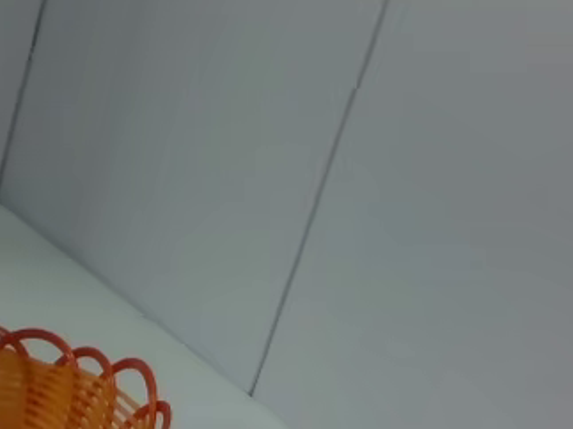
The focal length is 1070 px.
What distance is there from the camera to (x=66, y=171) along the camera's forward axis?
0.843 metres

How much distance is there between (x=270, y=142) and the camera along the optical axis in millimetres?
659

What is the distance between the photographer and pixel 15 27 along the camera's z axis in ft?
2.885

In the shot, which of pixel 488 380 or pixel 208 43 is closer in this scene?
pixel 488 380

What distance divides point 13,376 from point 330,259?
0.236 m

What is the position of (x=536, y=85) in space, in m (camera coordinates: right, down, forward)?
(0.115, -0.059, 0.519)

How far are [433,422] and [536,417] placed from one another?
0.061m

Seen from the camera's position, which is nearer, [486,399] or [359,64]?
[486,399]

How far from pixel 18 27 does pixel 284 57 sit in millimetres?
319

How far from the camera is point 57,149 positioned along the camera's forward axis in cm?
85.5

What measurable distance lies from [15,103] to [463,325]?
0.506 m

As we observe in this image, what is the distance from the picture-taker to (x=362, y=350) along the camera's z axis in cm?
58.9

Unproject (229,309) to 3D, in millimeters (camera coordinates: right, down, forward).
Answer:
(-36, 60, 678)

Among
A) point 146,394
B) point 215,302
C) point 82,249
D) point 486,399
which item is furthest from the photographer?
point 82,249

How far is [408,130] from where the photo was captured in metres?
0.576

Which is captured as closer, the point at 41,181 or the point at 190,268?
the point at 190,268

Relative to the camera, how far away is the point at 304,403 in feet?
2.032

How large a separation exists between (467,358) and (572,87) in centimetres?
13.7

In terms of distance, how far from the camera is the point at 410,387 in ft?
1.843

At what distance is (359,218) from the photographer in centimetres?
59.8

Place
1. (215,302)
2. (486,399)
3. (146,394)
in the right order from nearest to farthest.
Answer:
(486,399), (146,394), (215,302)

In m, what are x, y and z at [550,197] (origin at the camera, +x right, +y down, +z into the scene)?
(0.120, -0.007, 0.508)

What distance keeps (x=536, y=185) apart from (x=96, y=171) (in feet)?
1.288
